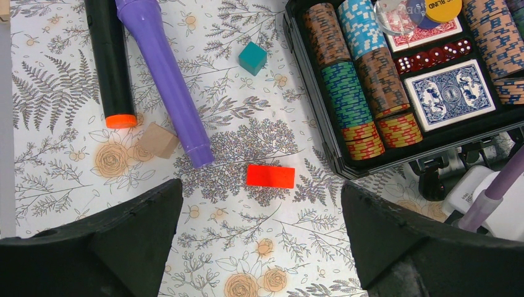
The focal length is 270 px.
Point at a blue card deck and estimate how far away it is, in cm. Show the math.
Location: (456, 93)
Endpoints: (414, 106), (485, 83)
Size in pixels = sqrt((485 - 414)^2 + (106 - 83)^2) = 75 px
Actual size ≈ 9.1 cm
Distance = focal length * actual size / size in pixels = 270 * 9.1 / 75 = 32.8 cm
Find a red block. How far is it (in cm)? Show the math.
Location: (270, 176)
Endpoints: (247, 174), (294, 178)
Size in pixels = sqrt((294 - 247)^2 + (178 - 174)^2) = 47 px
Actual size ≈ 5.5 cm
Distance = focal length * actual size / size in pixels = 270 * 5.5 / 47 = 31.6 cm
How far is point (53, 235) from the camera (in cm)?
7.1
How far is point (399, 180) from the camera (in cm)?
32.2
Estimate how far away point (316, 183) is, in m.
0.323
